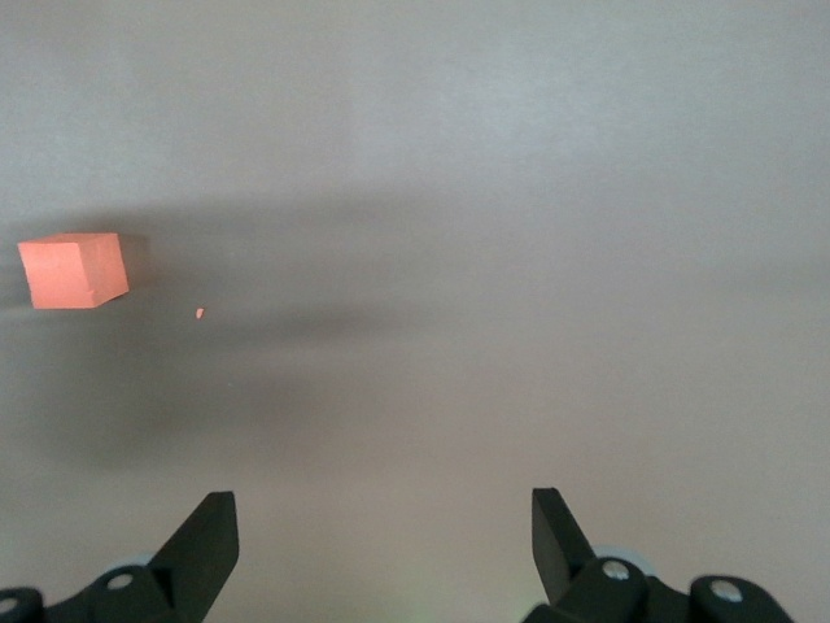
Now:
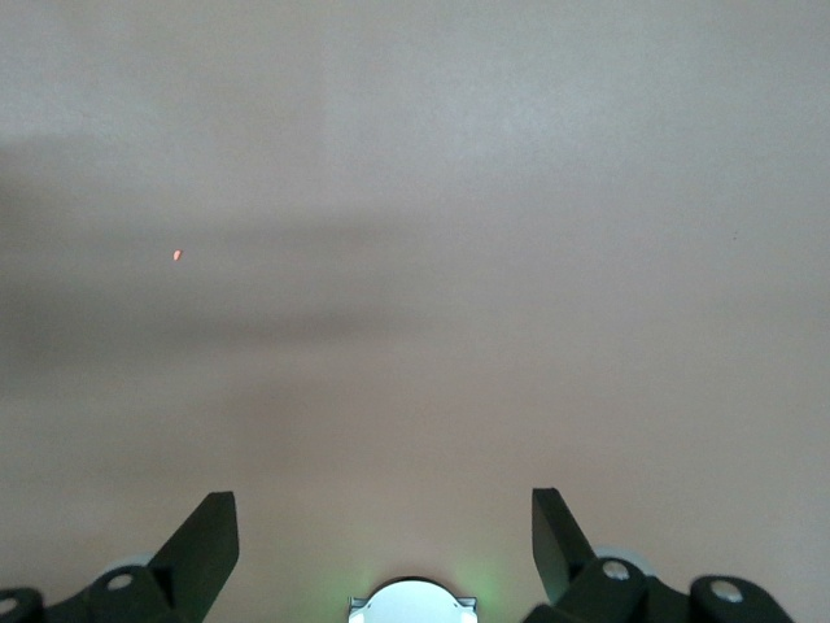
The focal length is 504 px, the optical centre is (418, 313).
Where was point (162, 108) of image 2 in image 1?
[174, 155]
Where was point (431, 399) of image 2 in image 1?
[486, 455]
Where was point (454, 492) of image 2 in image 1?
[514, 552]
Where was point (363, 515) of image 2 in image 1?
[415, 579]
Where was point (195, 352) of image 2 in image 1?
[224, 415]
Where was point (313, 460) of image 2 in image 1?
[358, 523]
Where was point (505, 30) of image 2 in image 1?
[560, 41]
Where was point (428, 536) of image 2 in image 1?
[487, 599]
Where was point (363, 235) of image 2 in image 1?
[404, 282]
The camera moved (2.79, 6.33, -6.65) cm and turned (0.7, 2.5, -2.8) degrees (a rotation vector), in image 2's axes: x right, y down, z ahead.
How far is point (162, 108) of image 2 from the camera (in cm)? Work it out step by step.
In image 1: (174, 155)
Lens distortion: small
Corrected for the turn = (174, 155) rotated by (-0.7, -2.5, 2.8) degrees = (155, 146)
Shift in y = 146 - 108 = 38 px
Pixels from centre = 146 - 313 = -167 px
Depth = (focal length * move down - pixels from centre * move ahead) / shift = (504 * 6.33 - (-167) * (-6.65)) / 38 = (3190.32 - 1110.55) / 38 = 2079.77 / 38 = 54.7 cm
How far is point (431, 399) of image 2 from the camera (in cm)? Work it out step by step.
In image 1: (486, 455)
Lens distortion: small
Corrected for the turn = (486, 455) rotated by (-0.7, -2.5, 2.8) degrees = (457, 464)
Shift in y = 464 - 399 = 65 px
Pixels from centre = 464 - 313 = 151 px
Depth = (focal length * move down - pixels from centre * move ahead) / shift = (504 * 6.33 - 151 * (-6.65)) / 65 = (3190.32 - (-1004.15)) / 65 = 4194.47 / 65 = 64.5 cm
